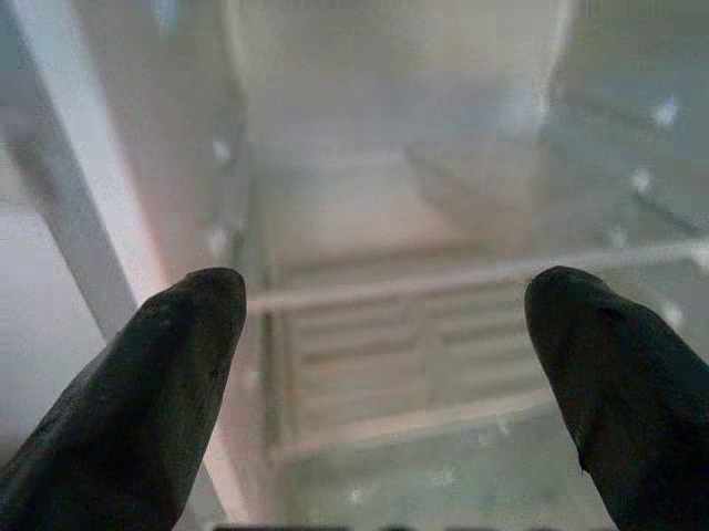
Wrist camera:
If you measured from the camera, would the point at <636, 451> or the point at <381, 337> be closer?
a: the point at <381, 337>
b: the point at <636, 451>
-> b
If you measured from the camera, would the point at <630, 512> or the point at <440, 391> be closer?
a: the point at <630, 512>
b: the point at <440, 391>
-> a
If you measured from the camera, would the point at <509, 111> or the point at <211, 365> be closer?
a: the point at <509, 111>
b: the point at <211, 365>
-> b
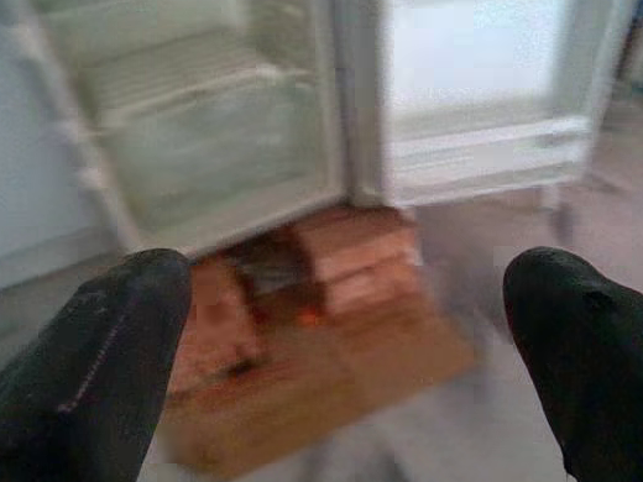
If you measured from the camera, would the point at <374, 429> or the point at <88, 308> be closer?
a: the point at <88, 308>
b: the point at <374, 429>
-> a
If you measured from the camera, would the point at <386, 427> or the point at <360, 335> be closer?
a: the point at <360, 335>
b: the point at <386, 427>
-> b
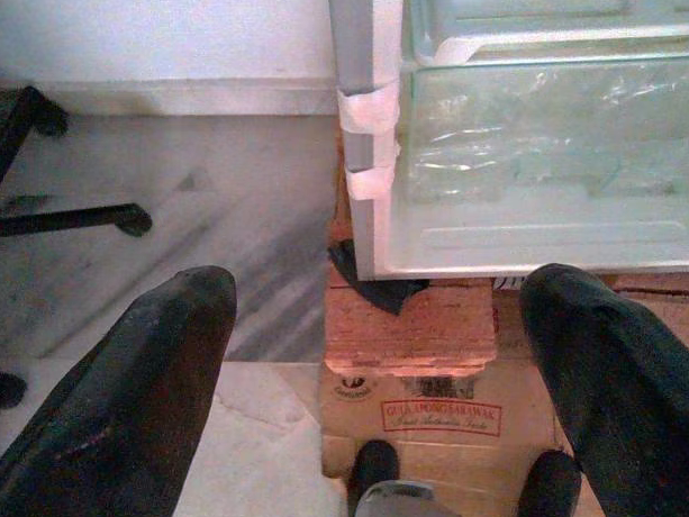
If you measured from the camera, would the point at <647, 247> or the point at <596, 12> be closer?
a: the point at <647, 247>
b: the point at <596, 12>
-> b
If you measured from the camera, would the point at <133, 264> or the point at <210, 307> be closer?
a: the point at <210, 307>
b: the point at <133, 264>
-> a
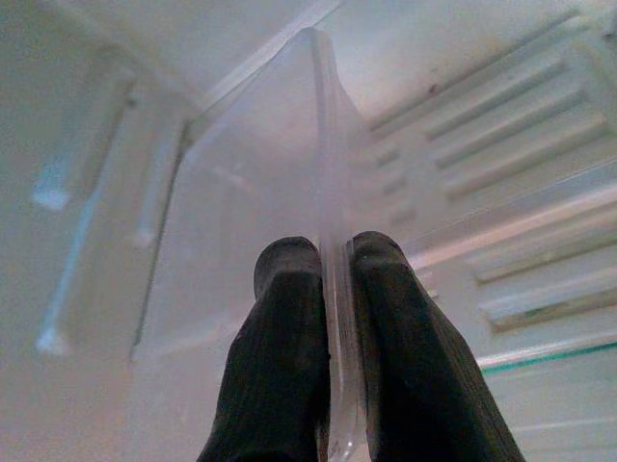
If you measured from the camera, would the point at <99, 220> or the point at <406, 280> be closer?
a: the point at <99, 220>
b: the point at <406, 280>
-> b
If you measured from the camera, would the point at <388, 116> or the point at <345, 420> be closer?
a: the point at <388, 116>
b: the point at <345, 420>
-> b
